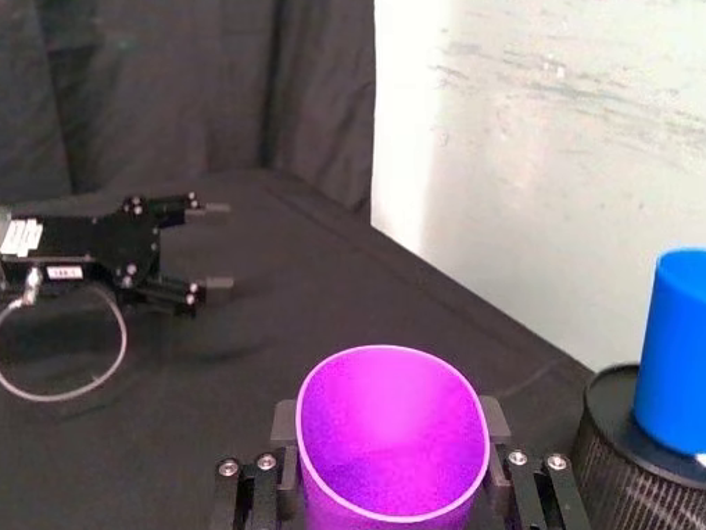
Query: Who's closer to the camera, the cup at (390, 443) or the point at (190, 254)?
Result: It looks like the cup at (390, 443) is nearer.
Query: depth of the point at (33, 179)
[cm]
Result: Estimated at 73 centimetres.
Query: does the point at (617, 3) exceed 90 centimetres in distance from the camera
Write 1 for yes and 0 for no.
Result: 0
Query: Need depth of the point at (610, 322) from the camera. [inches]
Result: Approximately 30 inches.
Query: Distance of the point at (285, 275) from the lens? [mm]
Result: 586 millimetres from the camera.
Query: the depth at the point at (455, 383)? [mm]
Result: It's roughly 159 millimetres from the lens.
